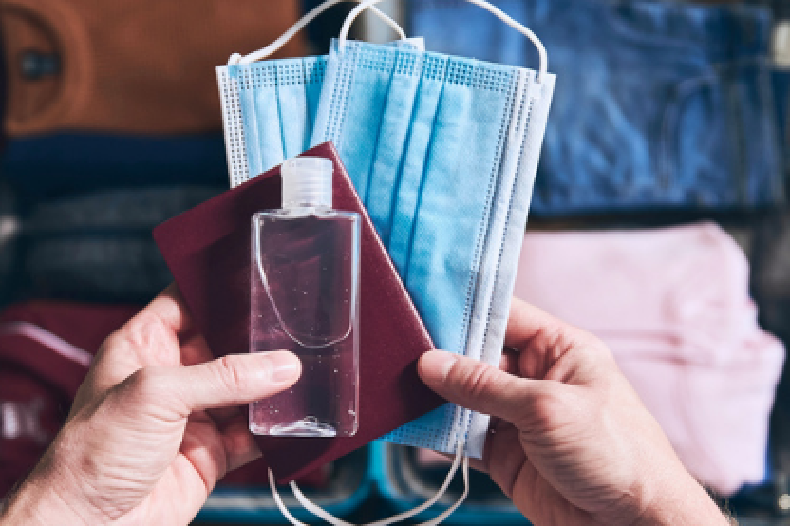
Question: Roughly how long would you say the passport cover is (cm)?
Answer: 14.4 cm

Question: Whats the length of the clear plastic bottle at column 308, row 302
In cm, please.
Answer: 13.0 cm

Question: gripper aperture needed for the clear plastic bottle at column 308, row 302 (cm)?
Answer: 5.0 cm

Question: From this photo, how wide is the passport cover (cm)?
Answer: 9.4 cm

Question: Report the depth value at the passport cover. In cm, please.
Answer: 46.8 cm

